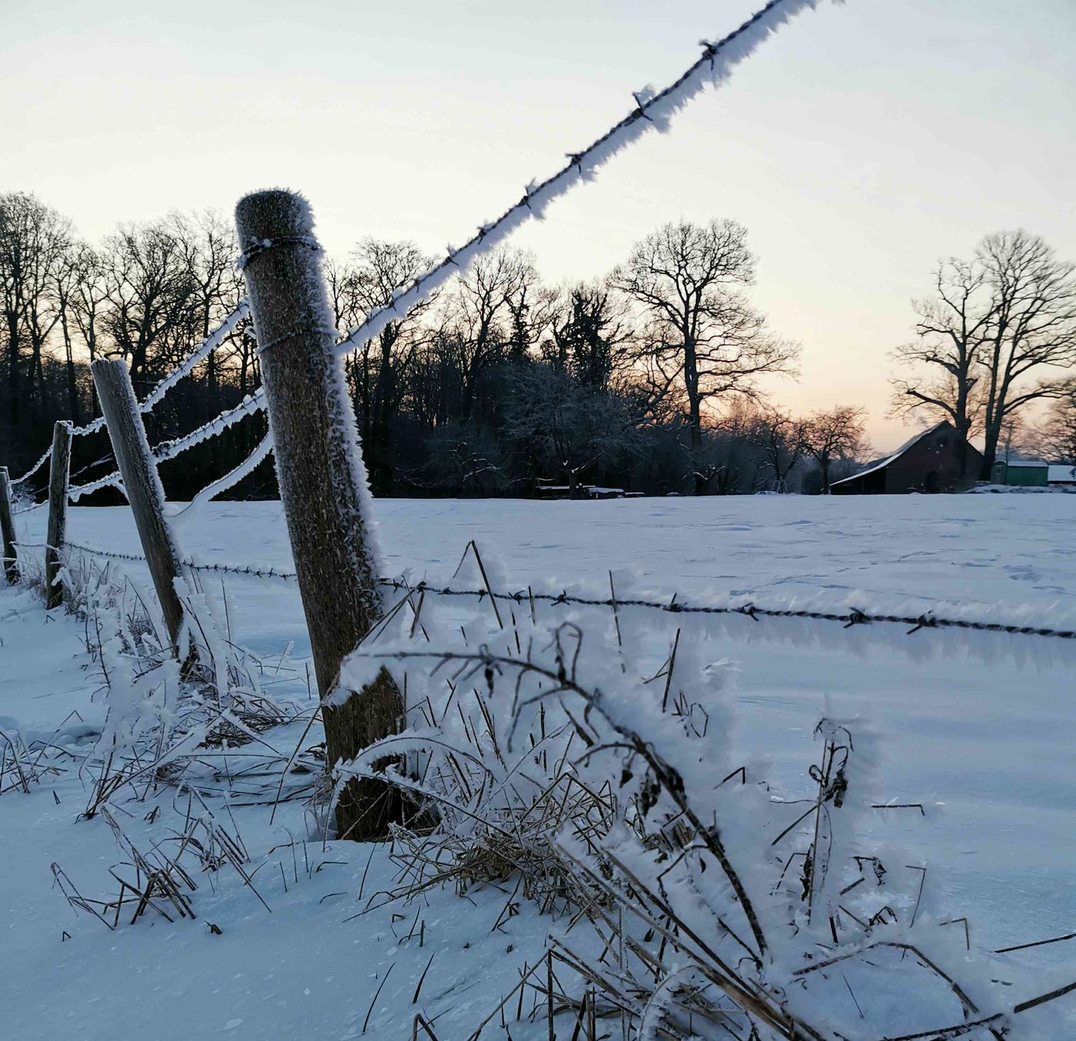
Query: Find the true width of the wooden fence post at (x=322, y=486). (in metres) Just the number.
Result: 0.14
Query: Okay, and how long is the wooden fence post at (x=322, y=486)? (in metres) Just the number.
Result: 1.07
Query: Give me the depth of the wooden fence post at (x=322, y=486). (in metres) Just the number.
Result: 1.55
